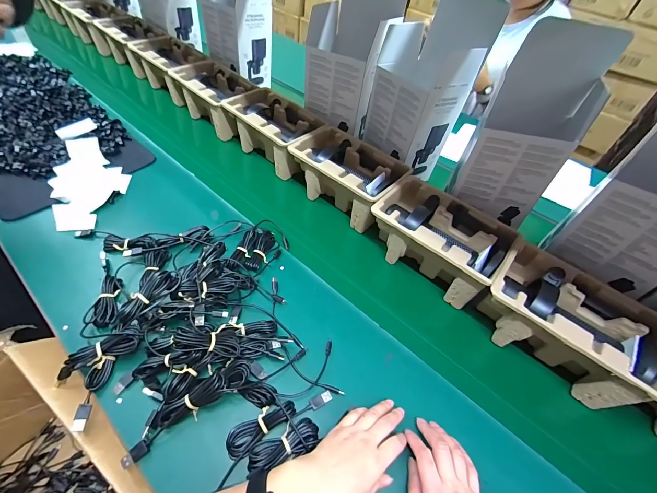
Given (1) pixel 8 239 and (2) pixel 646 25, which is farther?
(2) pixel 646 25

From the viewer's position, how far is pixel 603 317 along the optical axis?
482 mm

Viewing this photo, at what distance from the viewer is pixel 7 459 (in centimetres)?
53.7

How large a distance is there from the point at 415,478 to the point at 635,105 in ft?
6.122

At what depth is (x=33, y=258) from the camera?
50.3 cm

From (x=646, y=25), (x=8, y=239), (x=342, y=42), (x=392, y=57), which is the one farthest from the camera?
(x=646, y=25)

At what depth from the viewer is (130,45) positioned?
2.841 ft

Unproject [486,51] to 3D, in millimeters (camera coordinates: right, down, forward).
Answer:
(287, -357, 573)

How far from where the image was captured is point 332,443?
0.346 meters

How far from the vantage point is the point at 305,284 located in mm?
544

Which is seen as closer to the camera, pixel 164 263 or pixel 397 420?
pixel 397 420

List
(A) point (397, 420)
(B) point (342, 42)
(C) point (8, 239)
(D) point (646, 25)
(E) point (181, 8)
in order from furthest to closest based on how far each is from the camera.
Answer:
(D) point (646, 25) → (E) point (181, 8) → (B) point (342, 42) → (C) point (8, 239) → (A) point (397, 420)

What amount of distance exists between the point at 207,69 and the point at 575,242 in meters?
0.931

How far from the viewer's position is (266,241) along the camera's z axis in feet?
1.890

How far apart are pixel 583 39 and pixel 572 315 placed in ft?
1.417

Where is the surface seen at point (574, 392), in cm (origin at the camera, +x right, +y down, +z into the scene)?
(36.3, 21.5, 47.5)

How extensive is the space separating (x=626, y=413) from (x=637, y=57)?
159.1 cm

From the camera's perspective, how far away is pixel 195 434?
0.382 m

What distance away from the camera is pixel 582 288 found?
0.496 metres

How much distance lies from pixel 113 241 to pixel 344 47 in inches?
26.14

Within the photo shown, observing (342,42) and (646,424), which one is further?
(342,42)

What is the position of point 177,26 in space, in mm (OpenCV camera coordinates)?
(-501, -727, 999)

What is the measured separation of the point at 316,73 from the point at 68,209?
58.0 cm
